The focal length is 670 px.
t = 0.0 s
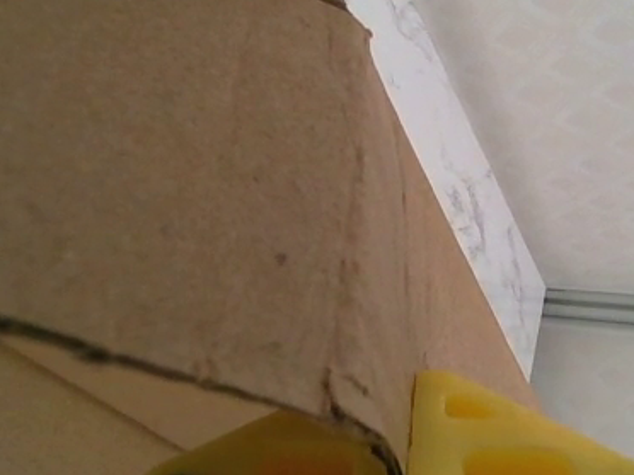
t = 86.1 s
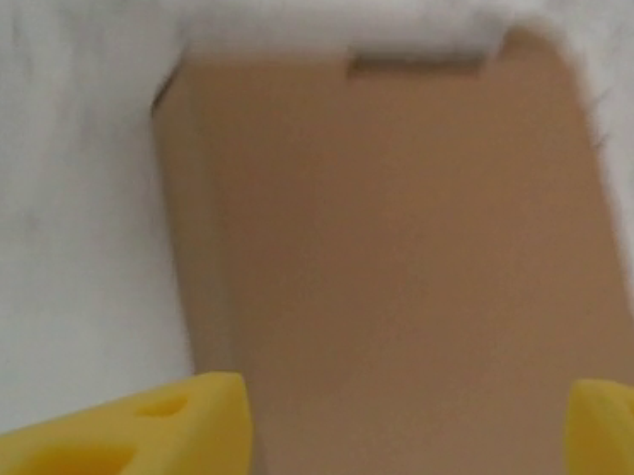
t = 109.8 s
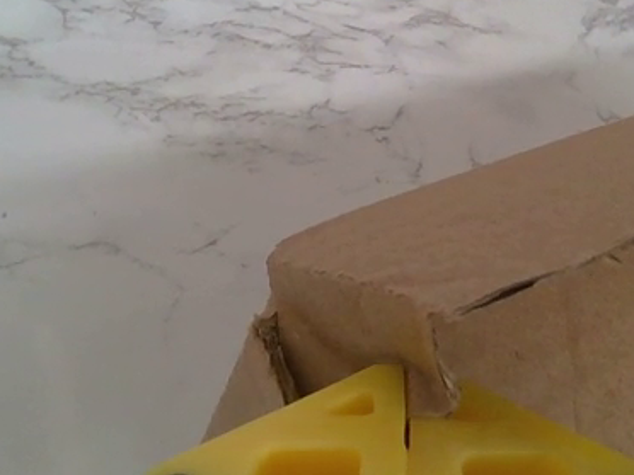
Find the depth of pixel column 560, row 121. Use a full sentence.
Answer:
The estimated depth of pixel column 560, row 121 from the camera is 0.368 m.
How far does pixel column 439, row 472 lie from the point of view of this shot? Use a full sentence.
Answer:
Pixel column 439, row 472 has a depth from the camera of 0.066 m.
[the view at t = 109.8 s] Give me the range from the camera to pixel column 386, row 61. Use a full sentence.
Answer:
Pixel column 386, row 61 is at a depth of 0.359 m.
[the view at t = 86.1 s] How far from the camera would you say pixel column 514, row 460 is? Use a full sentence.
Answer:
Measured from the camera, pixel column 514, row 460 is 0.210 m away.
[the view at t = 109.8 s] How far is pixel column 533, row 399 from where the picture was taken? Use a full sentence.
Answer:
The distance between the lens and pixel column 533, row 399 is 0.109 m.
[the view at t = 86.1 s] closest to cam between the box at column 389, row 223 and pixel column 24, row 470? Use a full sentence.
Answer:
In the comparison between the box at column 389, row 223 and pixel column 24, row 470, the closer to the camera is pixel column 24, row 470.
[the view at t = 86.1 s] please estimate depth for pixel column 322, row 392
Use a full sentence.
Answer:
Along the camera's viewing axis, pixel column 322, row 392 is 0.188 m out.
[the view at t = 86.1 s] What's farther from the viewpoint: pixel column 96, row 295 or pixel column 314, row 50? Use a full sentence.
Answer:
Between pixel column 96, row 295 and pixel column 314, row 50, the one lying at greater depth is pixel column 314, row 50.
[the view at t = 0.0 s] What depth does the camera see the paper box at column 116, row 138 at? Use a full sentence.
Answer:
In camera coordinates, the paper box at column 116, row 138 has a depth of 0.065 m.
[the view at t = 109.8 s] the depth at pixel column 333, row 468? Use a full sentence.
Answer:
The camera depth at pixel column 333, row 468 is 0.073 m.
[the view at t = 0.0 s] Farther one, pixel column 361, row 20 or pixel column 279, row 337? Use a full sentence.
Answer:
When pixel column 361, row 20 and pixel column 279, row 337 are compared by camera distance, the farther is pixel column 361, row 20.
